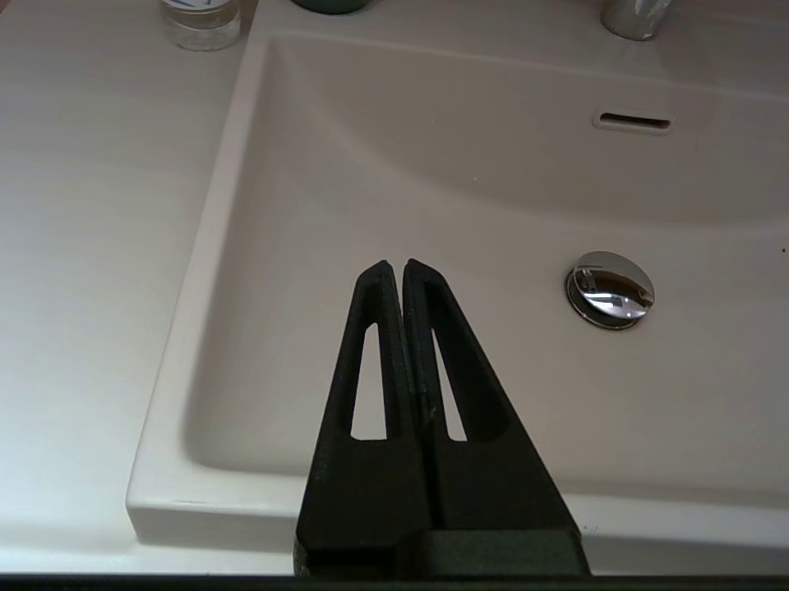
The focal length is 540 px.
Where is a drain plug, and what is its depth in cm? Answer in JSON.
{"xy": [611, 290], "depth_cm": 39.7}
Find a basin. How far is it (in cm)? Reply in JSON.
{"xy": [482, 197], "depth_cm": 43.7}
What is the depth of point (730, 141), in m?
0.401
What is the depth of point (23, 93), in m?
0.371
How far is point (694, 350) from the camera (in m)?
0.396
